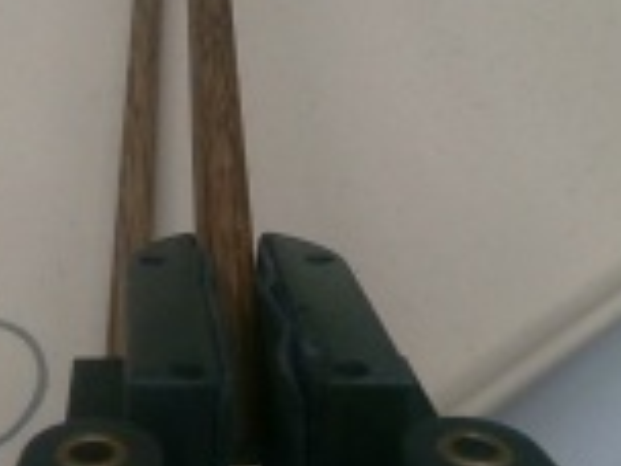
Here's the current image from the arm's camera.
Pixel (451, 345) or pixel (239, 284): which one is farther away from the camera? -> pixel (451, 345)
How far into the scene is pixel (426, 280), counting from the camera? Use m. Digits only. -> 0.155
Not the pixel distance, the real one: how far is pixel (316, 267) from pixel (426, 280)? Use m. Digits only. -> 0.061
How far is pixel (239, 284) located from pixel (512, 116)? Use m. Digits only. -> 0.093
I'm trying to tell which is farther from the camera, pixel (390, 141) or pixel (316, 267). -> pixel (390, 141)
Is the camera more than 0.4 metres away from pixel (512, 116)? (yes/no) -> no
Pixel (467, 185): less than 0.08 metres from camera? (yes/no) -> no
